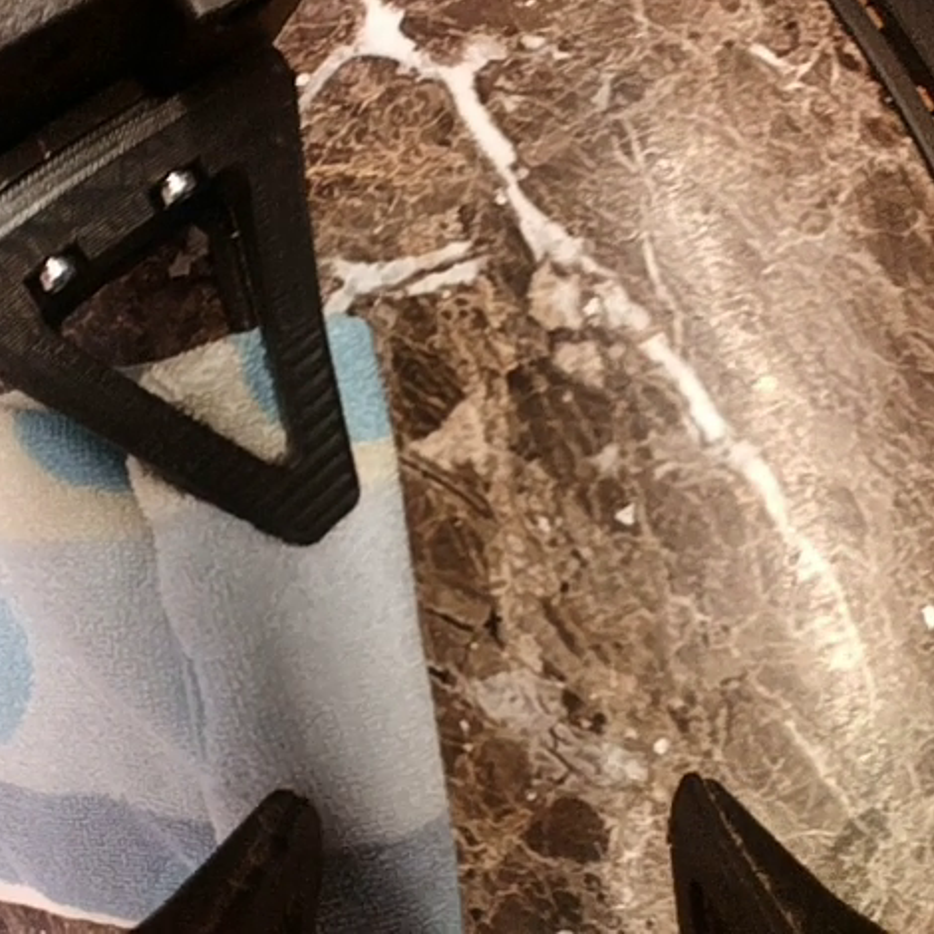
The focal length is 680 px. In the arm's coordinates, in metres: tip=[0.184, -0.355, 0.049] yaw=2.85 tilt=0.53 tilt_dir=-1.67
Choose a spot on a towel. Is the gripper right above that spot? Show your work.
Towel: at (102, 664)
Spot straight below the gripper: (515, 747)
Gap right in the picture: about -0.085 m
Gap up in the picture: about 0.015 m
Picture right, in the arm's axes = (cos(yaw), sin(yaw)) = (cos(2.85), sin(2.85)) = (-0.958, 0.287)
Picture up, in the arm's axes = (-sin(yaw), cos(yaw)) = (-0.287, -0.958)
Move = gap right * picture right + gap up * picture up = -0.085 * (-0.958, 0.287) + 0.015 * (-0.287, -0.958) = (0.077, -0.039) m
Goal = tip + move = (0.184, -0.355) + (0.077, -0.039) = (0.261, -0.394) m
Length of the move = sqrt(0.077^2 + (-0.039)^2) = 0.086 m
Lined up (within 0.02 m)? 0.086 >= 0.02, so no
